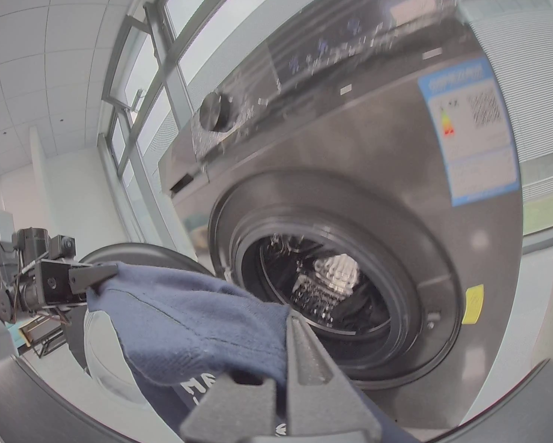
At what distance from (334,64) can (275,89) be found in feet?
0.218

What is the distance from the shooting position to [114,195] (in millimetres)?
2978

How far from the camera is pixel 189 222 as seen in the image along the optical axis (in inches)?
16.74

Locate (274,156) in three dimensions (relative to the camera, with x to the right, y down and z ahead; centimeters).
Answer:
(-0.2, -7.7, 22.1)

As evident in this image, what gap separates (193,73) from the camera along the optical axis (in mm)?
1227

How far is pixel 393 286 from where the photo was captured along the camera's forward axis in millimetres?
202

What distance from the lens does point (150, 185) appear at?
7.638 feet

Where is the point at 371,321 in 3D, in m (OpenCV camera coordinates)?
(0.194, 0.207, 0.352)

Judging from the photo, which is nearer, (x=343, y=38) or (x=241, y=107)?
(x=343, y=38)

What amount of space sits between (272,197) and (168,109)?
6.284ft

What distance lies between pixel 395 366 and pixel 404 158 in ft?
1.055

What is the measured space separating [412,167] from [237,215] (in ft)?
0.844

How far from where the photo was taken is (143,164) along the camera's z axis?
2274 mm

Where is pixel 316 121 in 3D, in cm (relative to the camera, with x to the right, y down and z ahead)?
(4.0, -9.8, 17.5)

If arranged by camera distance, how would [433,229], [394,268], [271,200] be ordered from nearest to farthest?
[433,229] → [394,268] → [271,200]

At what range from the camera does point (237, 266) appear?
0.375 metres

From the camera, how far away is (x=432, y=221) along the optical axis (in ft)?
0.494

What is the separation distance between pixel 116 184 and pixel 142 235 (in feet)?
3.661

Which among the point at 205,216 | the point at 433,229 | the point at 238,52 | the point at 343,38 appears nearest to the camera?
the point at 343,38

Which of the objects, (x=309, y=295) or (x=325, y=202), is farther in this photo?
(x=309, y=295)

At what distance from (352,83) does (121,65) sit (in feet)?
9.619

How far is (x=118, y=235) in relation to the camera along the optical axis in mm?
3012

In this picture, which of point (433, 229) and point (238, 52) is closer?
point (433, 229)
